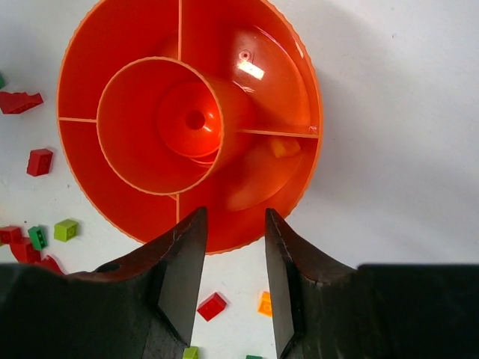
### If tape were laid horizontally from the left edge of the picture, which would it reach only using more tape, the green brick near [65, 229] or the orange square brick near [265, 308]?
the orange square brick

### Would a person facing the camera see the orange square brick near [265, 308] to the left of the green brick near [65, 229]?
yes

